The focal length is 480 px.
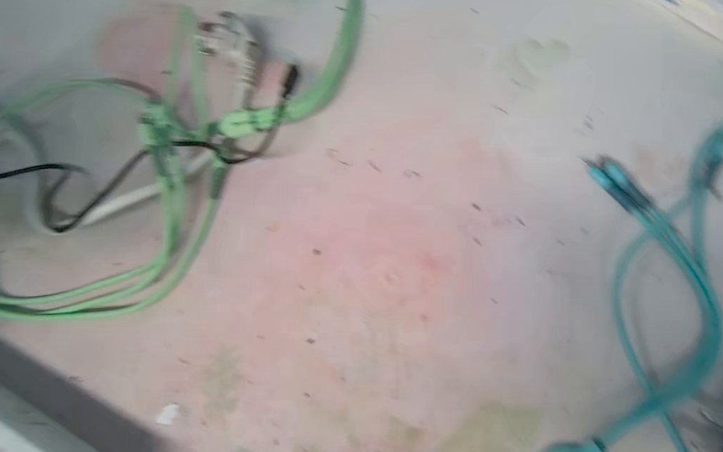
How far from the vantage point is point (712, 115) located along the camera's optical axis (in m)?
0.242

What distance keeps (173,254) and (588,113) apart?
263 mm

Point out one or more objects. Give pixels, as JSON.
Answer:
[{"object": "teal cables", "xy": [660, 290]}]

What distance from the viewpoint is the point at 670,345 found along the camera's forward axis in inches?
8.08

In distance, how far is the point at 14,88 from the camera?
429mm

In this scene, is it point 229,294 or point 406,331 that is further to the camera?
point 229,294

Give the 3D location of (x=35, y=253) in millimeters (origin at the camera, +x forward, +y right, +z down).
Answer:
(351, -195, 16)

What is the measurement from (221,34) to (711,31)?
0.319m

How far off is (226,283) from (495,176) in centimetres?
16.5

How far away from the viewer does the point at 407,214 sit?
279mm

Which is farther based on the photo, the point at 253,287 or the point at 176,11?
the point at 176,11

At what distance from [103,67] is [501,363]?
1.181 feet

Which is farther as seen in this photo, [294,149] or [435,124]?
[294,149]

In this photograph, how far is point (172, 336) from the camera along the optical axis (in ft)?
0.968

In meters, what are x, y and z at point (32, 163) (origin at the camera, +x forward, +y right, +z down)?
(0.387, -0.217, -0.041)

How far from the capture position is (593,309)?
8.80 inches

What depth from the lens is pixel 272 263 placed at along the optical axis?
294 mm

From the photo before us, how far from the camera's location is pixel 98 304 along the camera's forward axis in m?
0.316
